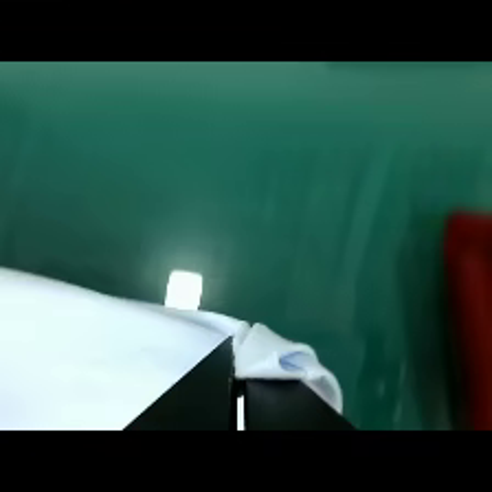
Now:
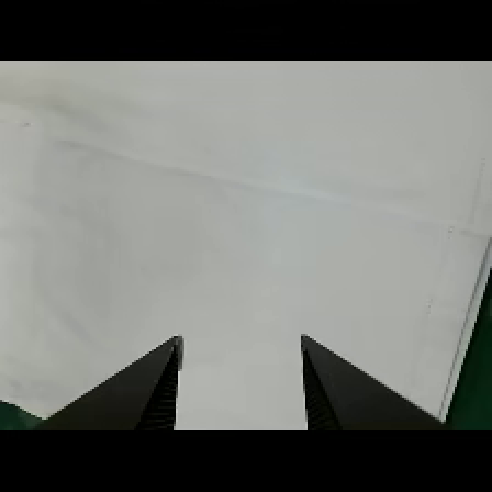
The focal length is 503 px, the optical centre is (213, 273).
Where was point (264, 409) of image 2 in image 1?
out of view
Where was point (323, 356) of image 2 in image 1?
on the gripper
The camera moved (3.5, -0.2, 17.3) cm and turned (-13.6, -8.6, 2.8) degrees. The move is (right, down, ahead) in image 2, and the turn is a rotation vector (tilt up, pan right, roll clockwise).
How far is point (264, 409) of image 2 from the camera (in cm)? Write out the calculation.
Match in image 1: out of view, so can't triangulate
Depth: about 34.4 cm
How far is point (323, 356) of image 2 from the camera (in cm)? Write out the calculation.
Match in image 1: it moves with the camera, so can't triangulate
Depth: about 14.5 cm
